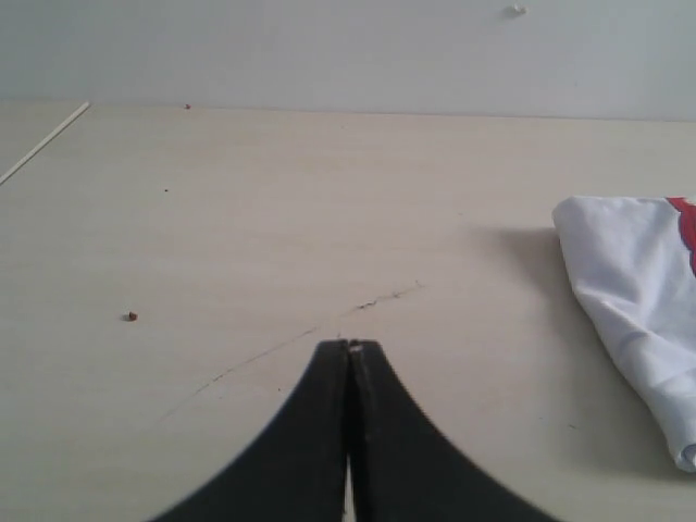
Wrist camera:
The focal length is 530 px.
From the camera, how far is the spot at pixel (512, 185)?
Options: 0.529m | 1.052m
0.529m
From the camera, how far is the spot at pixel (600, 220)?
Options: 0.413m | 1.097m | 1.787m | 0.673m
0.413m
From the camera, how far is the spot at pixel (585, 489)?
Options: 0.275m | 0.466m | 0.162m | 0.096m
0.275m
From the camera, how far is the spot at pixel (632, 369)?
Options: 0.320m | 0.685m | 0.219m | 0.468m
0.320m
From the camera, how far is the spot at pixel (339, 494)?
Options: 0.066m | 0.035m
0.066m
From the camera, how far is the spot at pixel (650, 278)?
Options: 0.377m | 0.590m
0.377m
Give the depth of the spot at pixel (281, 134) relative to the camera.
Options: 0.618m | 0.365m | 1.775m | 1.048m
0.618m
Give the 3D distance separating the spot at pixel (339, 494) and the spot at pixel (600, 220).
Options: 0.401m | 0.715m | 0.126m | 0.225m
0.401m
